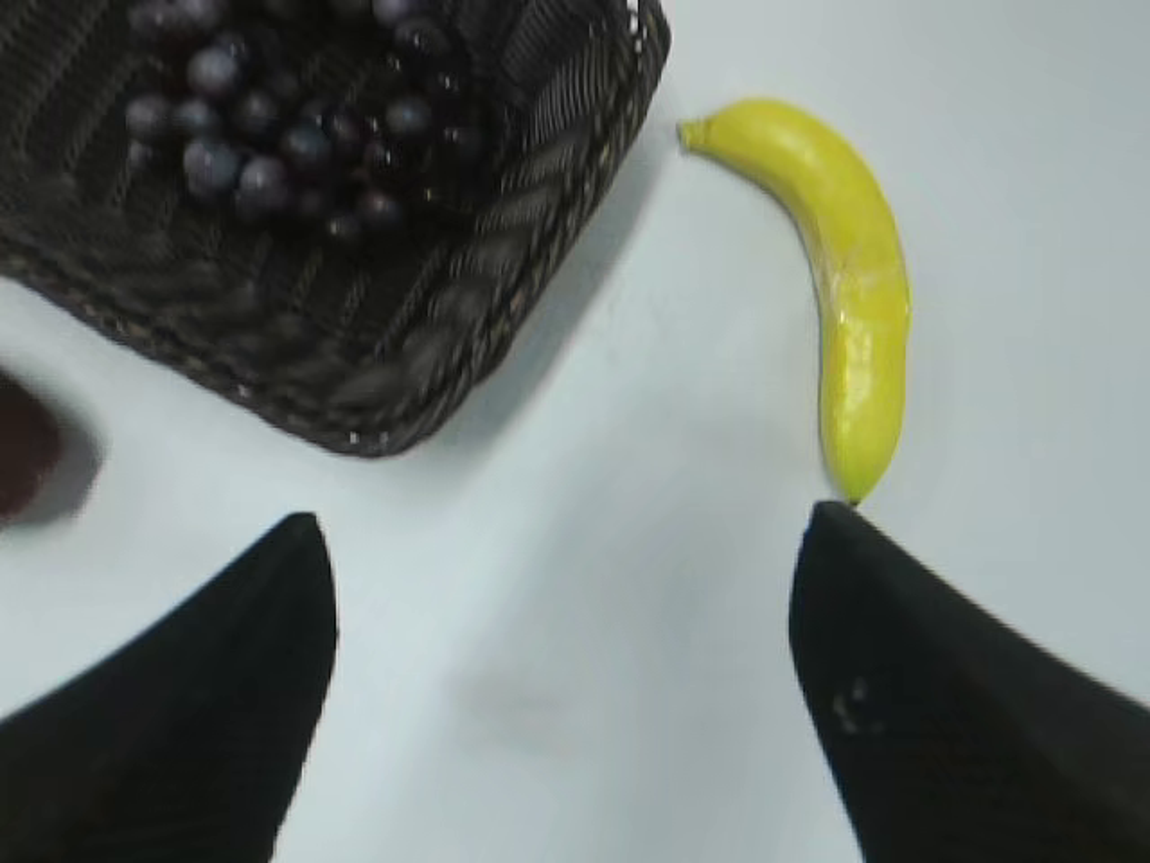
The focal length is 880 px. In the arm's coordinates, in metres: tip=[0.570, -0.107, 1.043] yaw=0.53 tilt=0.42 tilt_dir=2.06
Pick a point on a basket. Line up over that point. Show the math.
Basket: pixel (450, 342)
Going straight down, the gripper lands at: (548, 456)
Gap right in the picture ≈ -0.033 m
Gap up in the picture ≈ 0.043 m
Picture right, in the arm's axes = (cos(yaw), sin(yaw)) = (cos(0.53), sin(0.53)) = (0.863, 0.506)
Picture up, in the arm's axes = (-sin(yaw), cos(yaw)) = (-0.506, 0.863)
Move = gap right × picture right + gap up × picture up = -0.033 × (0.863, 0.506) + 0.043 × (-0.506, 0.863) = (-0.050, 0.020) m
Goal = tip + move = (0.570, -0.107) + (-0.050, 0.020) = (0.520, -0.087) m
Length of the move = √((-0.050)² + 0.020²) = 0.054 m
Lined up already (within 0.02 m)? 0.054 ≥ 0.02, so no
